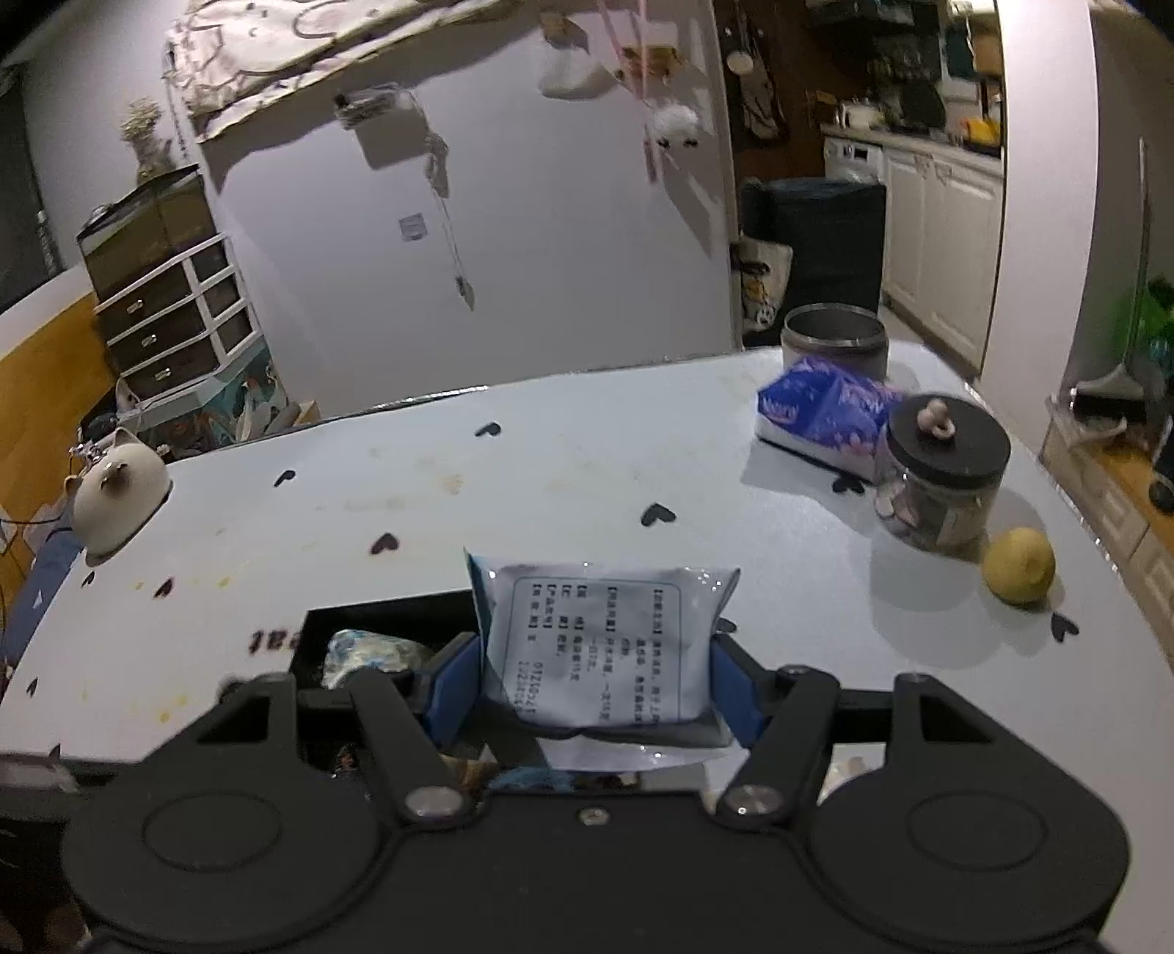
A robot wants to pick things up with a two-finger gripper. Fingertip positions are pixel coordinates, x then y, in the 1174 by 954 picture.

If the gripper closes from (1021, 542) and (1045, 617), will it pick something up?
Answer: Yes

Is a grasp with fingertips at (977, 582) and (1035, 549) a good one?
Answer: Yes

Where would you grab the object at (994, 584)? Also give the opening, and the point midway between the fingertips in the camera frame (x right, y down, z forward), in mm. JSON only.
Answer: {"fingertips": [[976, 576], [1057, 580]], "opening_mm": 75, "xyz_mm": [301, 50, 303]}

